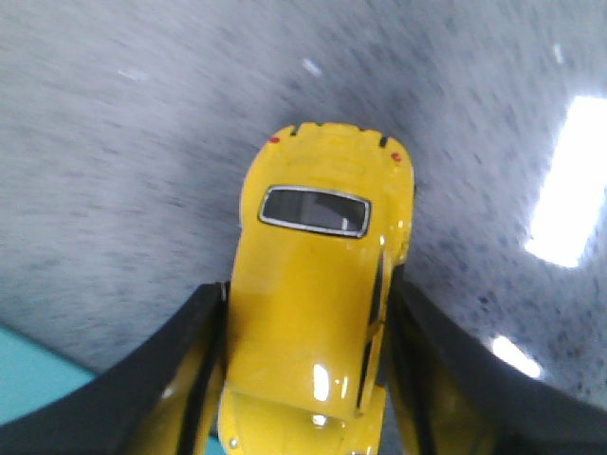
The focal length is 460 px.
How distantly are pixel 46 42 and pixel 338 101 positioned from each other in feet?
0.41

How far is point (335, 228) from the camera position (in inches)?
4.27

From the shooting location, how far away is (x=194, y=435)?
9.5 cm

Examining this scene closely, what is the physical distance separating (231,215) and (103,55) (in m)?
0.08

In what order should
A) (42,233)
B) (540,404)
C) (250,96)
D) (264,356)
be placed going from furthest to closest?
(42,233)
(250,96)
(264,356)
(540,404)

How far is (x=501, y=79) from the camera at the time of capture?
14.2 centimetres

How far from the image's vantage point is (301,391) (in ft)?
0.34

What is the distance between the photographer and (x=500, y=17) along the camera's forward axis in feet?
0.46

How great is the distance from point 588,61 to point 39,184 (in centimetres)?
20.9

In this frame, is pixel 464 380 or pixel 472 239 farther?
pixel 472 239

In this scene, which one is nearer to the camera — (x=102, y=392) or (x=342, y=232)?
(x=102, y=392)

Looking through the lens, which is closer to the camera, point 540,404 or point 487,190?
point 540,404

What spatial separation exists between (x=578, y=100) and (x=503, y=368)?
0.10m

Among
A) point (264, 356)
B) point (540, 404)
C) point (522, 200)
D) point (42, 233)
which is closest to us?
point (540, 404)

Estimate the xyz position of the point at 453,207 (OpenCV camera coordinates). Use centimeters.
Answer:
(4.8, 0.0, 15.1)

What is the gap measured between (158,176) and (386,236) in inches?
4.23

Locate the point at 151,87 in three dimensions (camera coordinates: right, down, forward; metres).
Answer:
(-0.059, -0.046, 0.179)

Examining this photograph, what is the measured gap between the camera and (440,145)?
150mm

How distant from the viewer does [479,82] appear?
14.4 centimetres

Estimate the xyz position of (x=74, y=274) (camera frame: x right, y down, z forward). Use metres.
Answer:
(-0.099, 0.029, 0.201)

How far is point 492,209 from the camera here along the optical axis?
147mm

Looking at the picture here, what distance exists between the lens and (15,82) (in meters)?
0.20

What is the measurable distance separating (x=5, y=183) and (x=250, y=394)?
164mm
